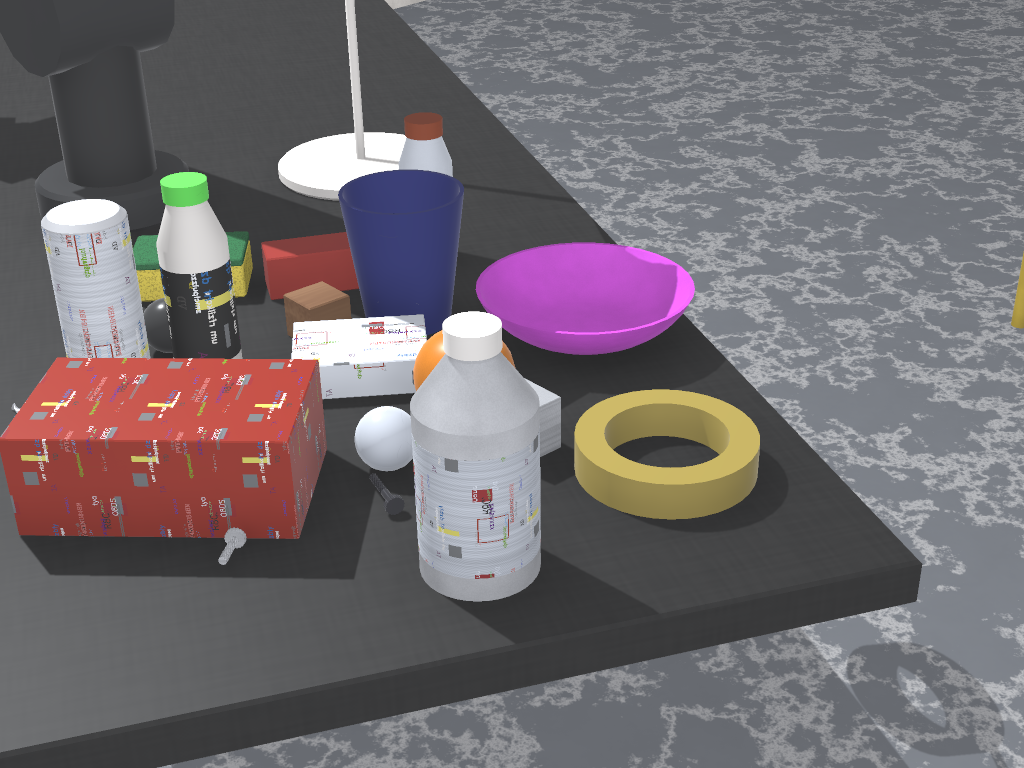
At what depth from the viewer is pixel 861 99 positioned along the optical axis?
3744 millimetres

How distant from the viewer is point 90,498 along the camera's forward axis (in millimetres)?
780

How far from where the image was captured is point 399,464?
836mm

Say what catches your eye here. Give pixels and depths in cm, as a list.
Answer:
- block (308,263): 106.3 cm

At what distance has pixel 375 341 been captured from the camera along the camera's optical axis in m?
0.947

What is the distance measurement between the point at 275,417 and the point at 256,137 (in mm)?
702

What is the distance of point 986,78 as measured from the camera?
3.895 m

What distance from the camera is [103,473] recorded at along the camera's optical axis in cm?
77.2

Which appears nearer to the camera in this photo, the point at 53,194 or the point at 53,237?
the point at 53,237

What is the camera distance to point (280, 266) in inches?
41.63

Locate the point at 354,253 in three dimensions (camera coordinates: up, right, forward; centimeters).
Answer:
(9.4, -11.3, 98.9)

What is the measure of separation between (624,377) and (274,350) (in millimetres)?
254

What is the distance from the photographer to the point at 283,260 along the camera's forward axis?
41.57 inches

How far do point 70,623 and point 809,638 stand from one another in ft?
4.022

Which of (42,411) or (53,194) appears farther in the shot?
(53,194)

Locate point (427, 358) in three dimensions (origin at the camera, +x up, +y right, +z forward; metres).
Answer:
(0.016, -0.054, 0.872)

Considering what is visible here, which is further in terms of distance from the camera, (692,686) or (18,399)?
(692,686)

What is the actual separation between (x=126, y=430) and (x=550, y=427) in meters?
0.255
